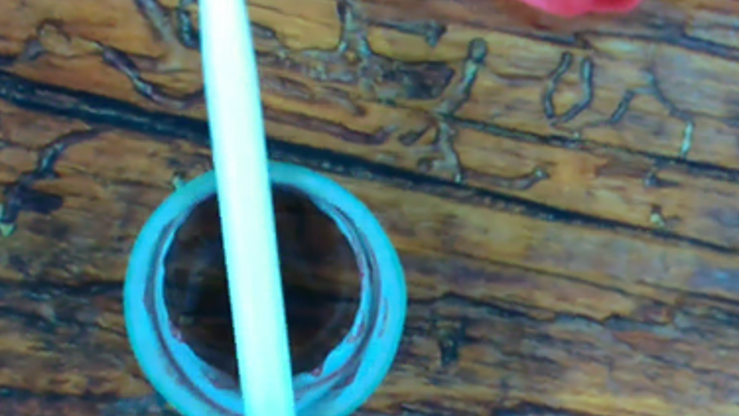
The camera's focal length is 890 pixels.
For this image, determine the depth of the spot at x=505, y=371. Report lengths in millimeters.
335 millimetres
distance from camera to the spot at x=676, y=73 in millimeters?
342 millimetres
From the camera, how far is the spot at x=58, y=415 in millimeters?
313 millimetres
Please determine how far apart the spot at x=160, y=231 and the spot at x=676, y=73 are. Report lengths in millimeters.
199 millimetres
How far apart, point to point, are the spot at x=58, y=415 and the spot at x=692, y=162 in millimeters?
251 millimetres
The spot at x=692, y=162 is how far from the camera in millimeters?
343 millimetres
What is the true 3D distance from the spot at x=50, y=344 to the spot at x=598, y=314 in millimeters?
202 millimetres
